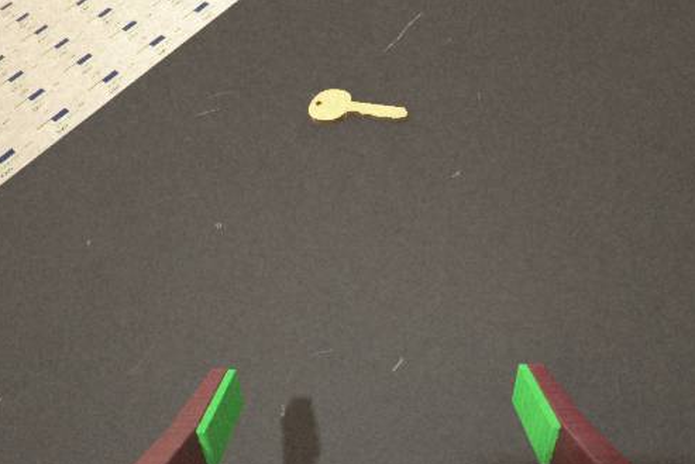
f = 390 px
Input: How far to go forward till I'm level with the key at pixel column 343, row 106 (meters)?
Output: 0.145 m along the approach axis.
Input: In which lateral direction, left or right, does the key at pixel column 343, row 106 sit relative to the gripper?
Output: I'd say left.
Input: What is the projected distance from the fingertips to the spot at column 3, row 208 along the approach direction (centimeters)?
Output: Looks like 14.4 cm.
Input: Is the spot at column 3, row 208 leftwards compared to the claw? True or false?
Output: True.
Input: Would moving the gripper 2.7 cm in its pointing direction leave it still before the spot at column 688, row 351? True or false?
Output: False.
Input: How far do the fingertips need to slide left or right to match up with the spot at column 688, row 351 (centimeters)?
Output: I'd say 10.6 cm right.
